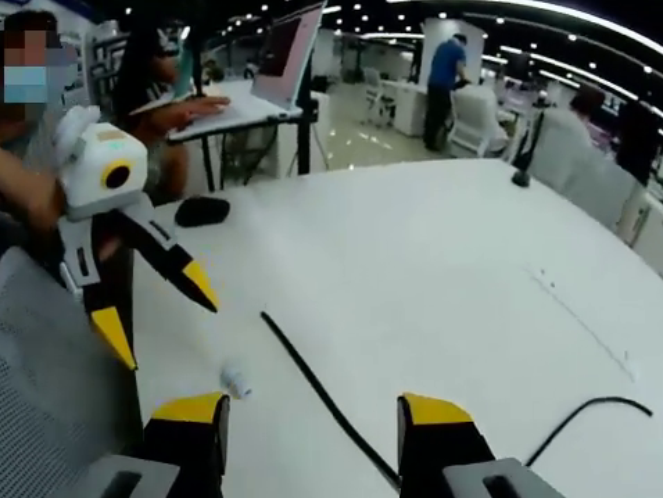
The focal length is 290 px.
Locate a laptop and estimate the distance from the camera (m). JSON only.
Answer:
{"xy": [296, 43], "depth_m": 0.510}

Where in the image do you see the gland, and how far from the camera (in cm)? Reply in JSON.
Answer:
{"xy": [235, 379], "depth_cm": 25.2}

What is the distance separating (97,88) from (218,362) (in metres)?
4.357

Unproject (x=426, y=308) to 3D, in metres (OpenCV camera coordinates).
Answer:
(0.120, 0.073, 0.349)

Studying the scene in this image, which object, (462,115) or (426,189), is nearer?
(426,189)

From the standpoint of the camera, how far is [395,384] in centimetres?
26.3

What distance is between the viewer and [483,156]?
2185mm

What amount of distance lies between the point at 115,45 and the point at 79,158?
433.1 centimetres

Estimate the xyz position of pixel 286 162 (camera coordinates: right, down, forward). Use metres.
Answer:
(-0.308, -0.605, 1.981)

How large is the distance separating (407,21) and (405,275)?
6.318m

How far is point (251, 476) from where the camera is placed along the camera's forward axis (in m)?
0.178

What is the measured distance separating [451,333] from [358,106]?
4.959 metres

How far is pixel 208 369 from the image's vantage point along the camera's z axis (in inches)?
10.07

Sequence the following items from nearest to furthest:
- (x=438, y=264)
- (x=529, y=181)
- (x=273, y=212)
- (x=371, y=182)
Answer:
(x=438, y=264)
(x=273, y=212)
(x=371, y=182)
(x=529, y=181)

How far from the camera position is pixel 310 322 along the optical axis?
320 millimetres

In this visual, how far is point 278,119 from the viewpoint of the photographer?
52.2 centimetres

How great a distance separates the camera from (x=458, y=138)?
2.378 metres

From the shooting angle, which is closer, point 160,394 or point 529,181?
point 160,394

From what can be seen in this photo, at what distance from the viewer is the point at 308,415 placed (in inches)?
9.10
